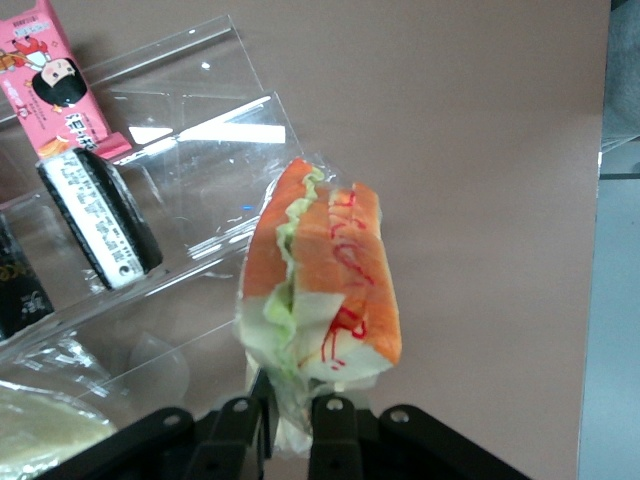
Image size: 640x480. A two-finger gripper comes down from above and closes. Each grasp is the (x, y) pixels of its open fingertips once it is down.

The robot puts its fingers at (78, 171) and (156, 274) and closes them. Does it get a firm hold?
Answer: No

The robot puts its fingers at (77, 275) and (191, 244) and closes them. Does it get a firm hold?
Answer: Yes

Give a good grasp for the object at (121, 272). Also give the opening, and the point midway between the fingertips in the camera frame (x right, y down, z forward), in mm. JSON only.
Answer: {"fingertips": [[60, 240], [162, 190]], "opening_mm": 64, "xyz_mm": [-124, -15, 224]}

